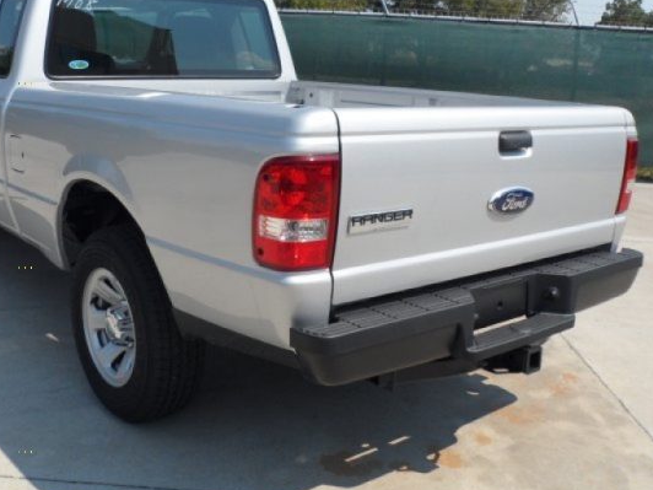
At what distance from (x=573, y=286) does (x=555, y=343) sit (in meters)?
1.60

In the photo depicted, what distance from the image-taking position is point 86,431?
3117 mm

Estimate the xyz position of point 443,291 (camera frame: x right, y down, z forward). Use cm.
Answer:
(41, 16, 272)

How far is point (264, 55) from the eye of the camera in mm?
4696

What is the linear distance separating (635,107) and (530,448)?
8.18 metres

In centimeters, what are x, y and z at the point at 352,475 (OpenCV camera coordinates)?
(10, 89, 296)

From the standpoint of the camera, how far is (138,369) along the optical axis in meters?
2.98

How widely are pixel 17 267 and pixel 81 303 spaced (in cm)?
229

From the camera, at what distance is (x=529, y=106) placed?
2988mm

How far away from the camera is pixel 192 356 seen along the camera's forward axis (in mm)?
2972

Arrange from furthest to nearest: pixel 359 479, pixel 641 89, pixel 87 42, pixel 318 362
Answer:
1. pixel 641 89
2. pixel 87 42
3. pixel 359 479
4. pixel 318 362

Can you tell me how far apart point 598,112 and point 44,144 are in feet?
8.01

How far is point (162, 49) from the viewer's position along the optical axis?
4134mm

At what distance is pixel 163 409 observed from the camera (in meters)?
3.05

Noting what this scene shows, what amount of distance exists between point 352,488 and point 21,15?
9.38 feet

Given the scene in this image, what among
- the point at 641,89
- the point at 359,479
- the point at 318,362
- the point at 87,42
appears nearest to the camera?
the point at 318,362

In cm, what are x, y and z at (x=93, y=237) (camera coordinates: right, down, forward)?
(-99, -3, 313)

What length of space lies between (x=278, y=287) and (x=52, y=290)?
306 centimetres

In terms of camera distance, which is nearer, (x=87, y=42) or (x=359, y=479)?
(x=359, y=479)

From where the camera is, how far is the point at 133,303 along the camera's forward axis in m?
2.91

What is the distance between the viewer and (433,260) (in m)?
2.65

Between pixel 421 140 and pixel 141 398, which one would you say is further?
pixel 141 398

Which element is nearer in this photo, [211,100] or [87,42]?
[211,100]
